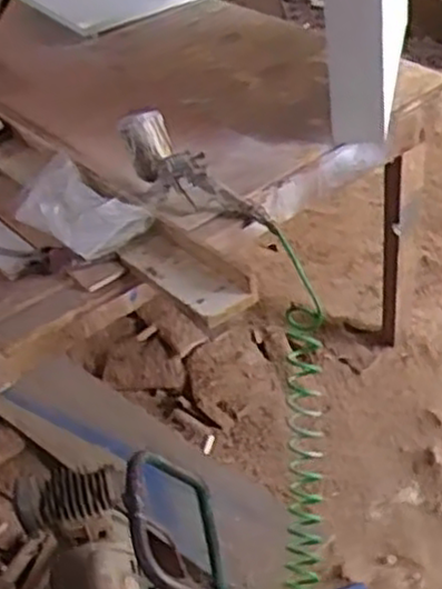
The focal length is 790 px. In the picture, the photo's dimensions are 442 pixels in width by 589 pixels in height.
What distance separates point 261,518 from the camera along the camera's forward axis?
177.0 centimetres

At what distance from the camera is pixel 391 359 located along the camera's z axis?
2059 mm

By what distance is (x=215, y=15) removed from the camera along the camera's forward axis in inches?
75.27

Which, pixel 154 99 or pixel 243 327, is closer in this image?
pixel 154 99

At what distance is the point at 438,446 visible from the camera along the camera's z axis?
1.90 meters

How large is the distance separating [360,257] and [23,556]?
1270 millimetres

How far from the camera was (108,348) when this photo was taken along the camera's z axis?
6.903 feet

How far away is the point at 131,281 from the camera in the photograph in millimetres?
1225

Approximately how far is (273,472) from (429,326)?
1.983ft

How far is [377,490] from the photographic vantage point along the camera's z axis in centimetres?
182.6

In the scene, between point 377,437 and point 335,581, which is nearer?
point 335,581

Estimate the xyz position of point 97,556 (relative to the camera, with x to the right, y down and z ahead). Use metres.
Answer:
(-0.200, 0.422, 1.248)

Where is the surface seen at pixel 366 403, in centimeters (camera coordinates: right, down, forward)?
(38.9, 29.3, 207.7)

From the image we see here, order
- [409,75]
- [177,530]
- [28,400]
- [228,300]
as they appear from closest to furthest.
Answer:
[228,300] < [409,75] < [177,530] < [28,400]

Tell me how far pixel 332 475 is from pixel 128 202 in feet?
3.08

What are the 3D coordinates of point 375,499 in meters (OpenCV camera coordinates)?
(0.364, 0.483, 1.812)

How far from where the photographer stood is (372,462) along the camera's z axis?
6.238ft

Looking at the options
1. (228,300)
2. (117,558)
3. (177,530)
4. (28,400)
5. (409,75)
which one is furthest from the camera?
(28,400)

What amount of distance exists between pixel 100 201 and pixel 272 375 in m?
0.87

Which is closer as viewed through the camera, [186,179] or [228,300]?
[228,300]

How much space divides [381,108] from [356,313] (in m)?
0.87

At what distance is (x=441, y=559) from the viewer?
1.69 metres

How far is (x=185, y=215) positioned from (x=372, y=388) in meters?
0.95
